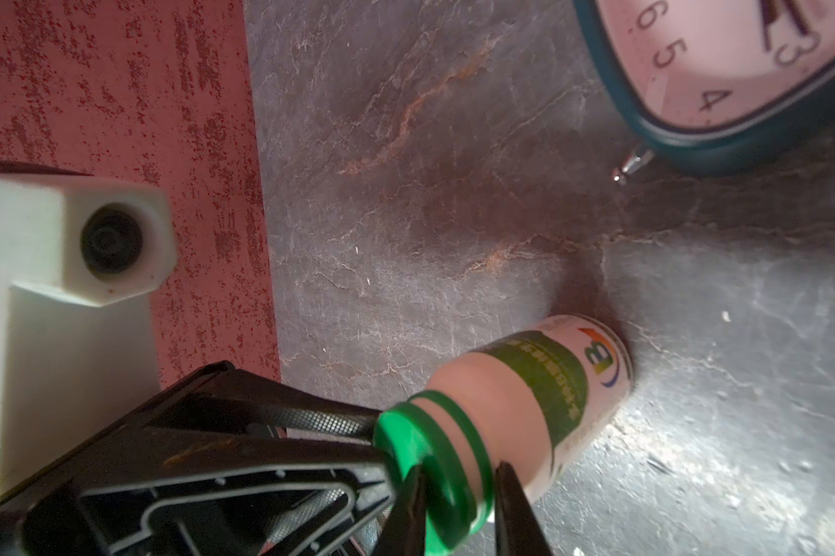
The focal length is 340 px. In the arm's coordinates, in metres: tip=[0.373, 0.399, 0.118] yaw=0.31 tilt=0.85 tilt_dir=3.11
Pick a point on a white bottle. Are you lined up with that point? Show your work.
White bottle: pixel (520, 402)
Where the gripper would land if lowered straight down: (451, 486)
Offset right in the image ≈ 0.001 m
Offset up in the image ≈ 0.014 m
Image right, in the arm's axes = (cos(yaw), sin(yaw)) = (cos(0.31), sin(0.31)) = (0.952, 0.305)
Image up, in the arm's axes = (-sin(yaw), cos(yaw)) = (-0.305, 0.952)
Move = offset right × image right + offset up × image up = 0.001 × (0.952, 0.305) + 0.014 × (-0.305, 0.952) = (-0.003, 0.014) m
New position = tip + move = (0.373, 0.399) + (-0.003, 0.014) = (0.370, 0.413) m
Distance to move = √((-0.003)² + 0.014²) = 0.014 m
Lined up (within 0.02 m)? 0.014 < 0.02, so yes
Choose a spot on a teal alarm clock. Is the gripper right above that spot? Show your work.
Teal alarm clock: pixel (726, 75)
Where the gripper would land if lowered straight down: (451, 486)
Offset right in the image ≈ 0.039 m
Offset up in the image ≈ 0.100 m
Image right, in the arm's axes = (cos(yaw), sin(yaw)) = (cos(0.31), sin(0.31)) = (0.952, 0.305)
Image up, in the arm's axes = (-sin(yaw), cos(yaw)) = (-0.305, 0.952)
Move = offset right × image right + offset up × image up = 0.039 × (0.952, 0.305) + 0.100 × (-0.305, 0.952) = (0.007, 0.107) m
New position = tip + move = (0.373, 0.399) + (0.007, 0.107) = (0.380, 0.506) m
Distance to move = √(0.007² + 0.107²) = 0.107 m
Lined up (within 0.02 m)? 0.107 ≥ 0.02, so no
